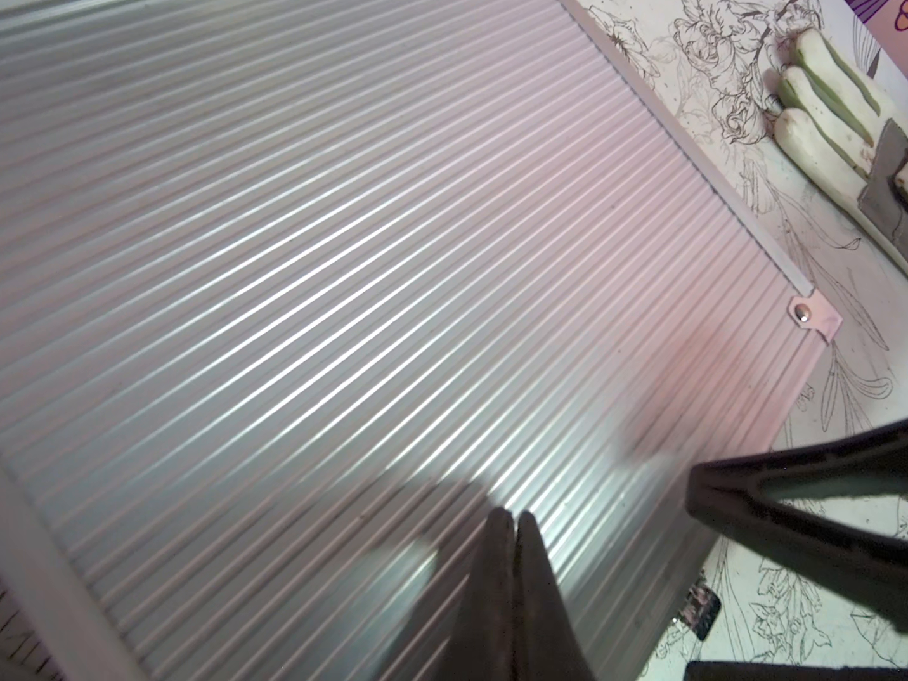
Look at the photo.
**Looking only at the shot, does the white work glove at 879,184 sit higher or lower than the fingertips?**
Higher

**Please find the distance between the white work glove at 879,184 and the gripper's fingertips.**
About 35.7 cm

